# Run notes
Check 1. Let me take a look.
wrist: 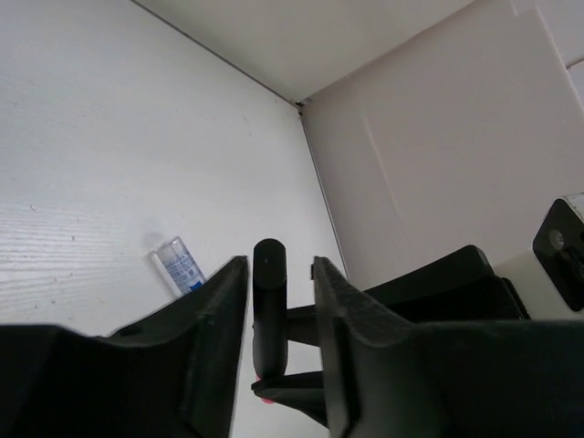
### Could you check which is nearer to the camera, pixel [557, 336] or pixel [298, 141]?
It's pixel [557, 336].

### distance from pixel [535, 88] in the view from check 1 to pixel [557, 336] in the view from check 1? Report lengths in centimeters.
87.7 cm or so.

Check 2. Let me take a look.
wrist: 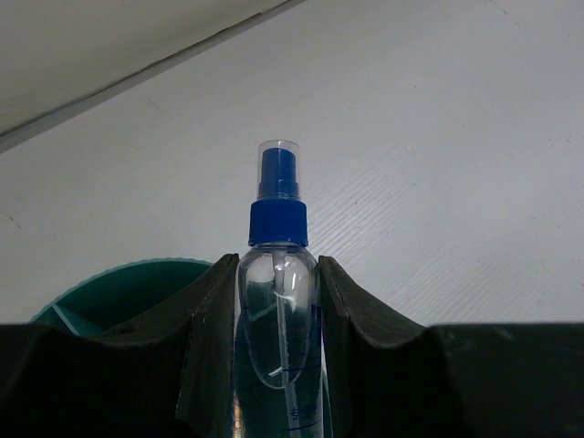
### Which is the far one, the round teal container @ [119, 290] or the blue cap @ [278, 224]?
The round teal container, it's more distant.

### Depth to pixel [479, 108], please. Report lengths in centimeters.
35.4 cm.

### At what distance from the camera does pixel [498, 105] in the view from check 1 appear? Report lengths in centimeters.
Roughly 75.4 cm from the viewpoint.

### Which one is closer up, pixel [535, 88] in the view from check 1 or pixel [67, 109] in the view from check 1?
pixel [67, 109] in the view from check 1

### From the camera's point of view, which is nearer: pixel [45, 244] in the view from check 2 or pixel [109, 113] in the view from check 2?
Pixel [45, 244] in the view from check 2 is closer to the camera.

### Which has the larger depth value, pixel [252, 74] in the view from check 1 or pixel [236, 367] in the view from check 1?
Farther: pixel [252, 74] in the view from check 1

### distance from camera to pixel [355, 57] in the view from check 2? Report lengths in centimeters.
37.0 cm from the camera.

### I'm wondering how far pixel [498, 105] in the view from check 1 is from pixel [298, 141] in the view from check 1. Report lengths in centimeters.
That's roughly 44.3 cm.

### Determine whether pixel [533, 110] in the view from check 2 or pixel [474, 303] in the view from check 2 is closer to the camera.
Closer: pixel [474, 303] in the view from check 2

